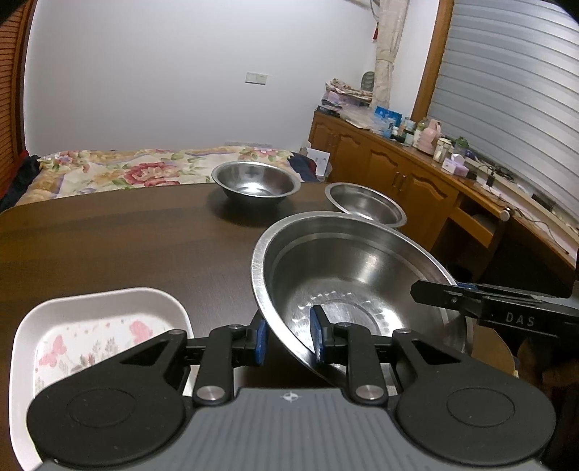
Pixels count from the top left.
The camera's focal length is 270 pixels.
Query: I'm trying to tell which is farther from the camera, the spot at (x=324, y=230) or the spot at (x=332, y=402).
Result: the spot at (x=324, y=230)
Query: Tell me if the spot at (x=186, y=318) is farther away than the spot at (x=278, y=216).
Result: no
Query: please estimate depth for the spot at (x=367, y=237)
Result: about 23.7 centimetres
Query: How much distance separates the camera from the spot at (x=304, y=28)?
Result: about 166.3 centimetres
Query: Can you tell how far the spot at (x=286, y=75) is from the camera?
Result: about 190.5 centimetres
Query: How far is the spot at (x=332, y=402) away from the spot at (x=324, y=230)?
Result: about 18.0 centimetres
